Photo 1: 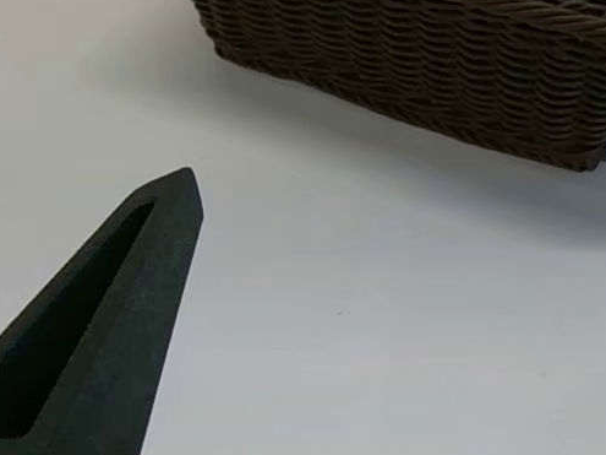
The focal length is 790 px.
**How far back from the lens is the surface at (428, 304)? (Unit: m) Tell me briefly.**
It's about 0.325 m away.

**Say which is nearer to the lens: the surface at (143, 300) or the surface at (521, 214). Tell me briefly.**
The surface at (143, 300).

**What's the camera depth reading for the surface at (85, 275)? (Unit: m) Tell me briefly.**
Roughly 0.102 m.

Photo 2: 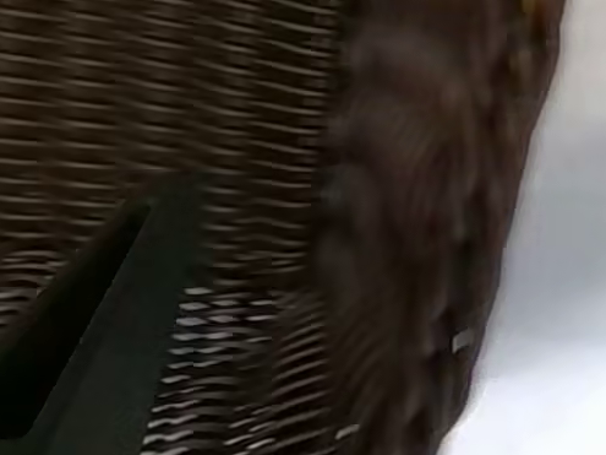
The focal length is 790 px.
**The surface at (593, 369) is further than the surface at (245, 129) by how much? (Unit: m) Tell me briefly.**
0.043 m more distance.

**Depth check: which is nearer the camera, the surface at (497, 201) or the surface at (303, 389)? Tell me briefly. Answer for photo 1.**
It's the surface at (303, 389).

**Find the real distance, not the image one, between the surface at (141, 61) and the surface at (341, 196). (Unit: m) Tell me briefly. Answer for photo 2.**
~0.072 m

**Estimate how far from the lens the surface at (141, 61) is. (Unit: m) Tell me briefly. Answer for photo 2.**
It's 0.245 m away.

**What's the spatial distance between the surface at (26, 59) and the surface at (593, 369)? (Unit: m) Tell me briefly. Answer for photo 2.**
That's roughly 0.223 m.

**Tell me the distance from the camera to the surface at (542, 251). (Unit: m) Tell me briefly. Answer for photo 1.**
Depth: 0.338 m.

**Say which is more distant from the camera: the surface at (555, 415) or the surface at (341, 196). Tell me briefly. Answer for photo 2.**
The surface at (555, 415) lies farther out.

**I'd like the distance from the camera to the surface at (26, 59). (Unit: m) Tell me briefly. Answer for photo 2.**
0.246 m, roughly.

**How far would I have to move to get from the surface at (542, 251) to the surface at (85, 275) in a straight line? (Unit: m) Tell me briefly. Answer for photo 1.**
Approximately 0.270 m.

